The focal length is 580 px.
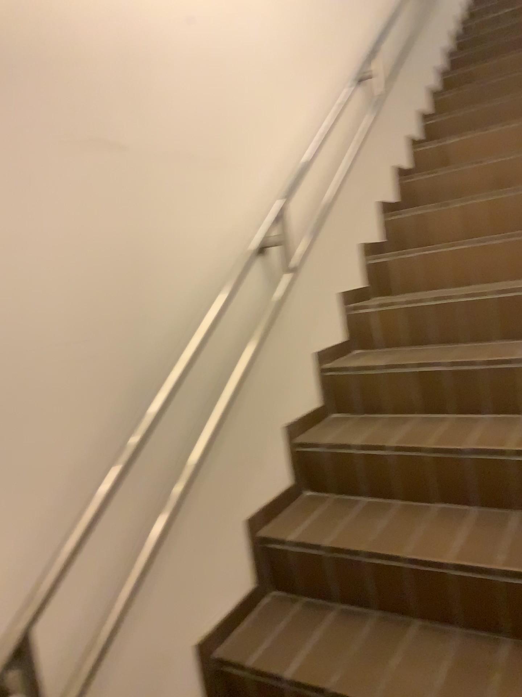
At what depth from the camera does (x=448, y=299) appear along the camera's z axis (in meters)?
2.05

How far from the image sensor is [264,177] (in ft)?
6.08

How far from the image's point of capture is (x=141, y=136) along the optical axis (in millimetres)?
1369

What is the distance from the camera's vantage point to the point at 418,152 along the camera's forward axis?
311 centimetres

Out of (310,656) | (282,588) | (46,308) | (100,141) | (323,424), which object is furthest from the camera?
(323,424)

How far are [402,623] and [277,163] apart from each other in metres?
1.41

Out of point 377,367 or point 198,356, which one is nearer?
point 198,356

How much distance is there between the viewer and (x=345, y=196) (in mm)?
2408

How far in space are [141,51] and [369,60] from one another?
1.73 m

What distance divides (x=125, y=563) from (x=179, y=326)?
57cm

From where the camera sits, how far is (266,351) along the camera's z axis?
1.79m

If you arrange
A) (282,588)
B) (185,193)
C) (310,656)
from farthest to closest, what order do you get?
(282,588) → (185,193) → (310,656)

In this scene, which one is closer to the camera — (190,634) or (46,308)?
(46,308)

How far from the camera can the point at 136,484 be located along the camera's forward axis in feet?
4.22

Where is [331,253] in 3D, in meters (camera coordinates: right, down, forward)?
(0.28, -0.34, 2.24)

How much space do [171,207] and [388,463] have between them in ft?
3.08

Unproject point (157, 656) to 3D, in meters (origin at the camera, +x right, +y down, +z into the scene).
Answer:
(-0.23, 0.70, 1.29)

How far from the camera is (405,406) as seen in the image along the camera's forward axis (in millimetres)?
1928

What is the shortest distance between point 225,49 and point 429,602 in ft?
5.27

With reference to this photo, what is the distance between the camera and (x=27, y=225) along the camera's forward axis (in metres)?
1.09

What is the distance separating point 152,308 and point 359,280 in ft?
4.24

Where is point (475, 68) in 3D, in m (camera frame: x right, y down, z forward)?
(1.39, -1.76, 3.73)

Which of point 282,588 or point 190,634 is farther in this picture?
point 282,588
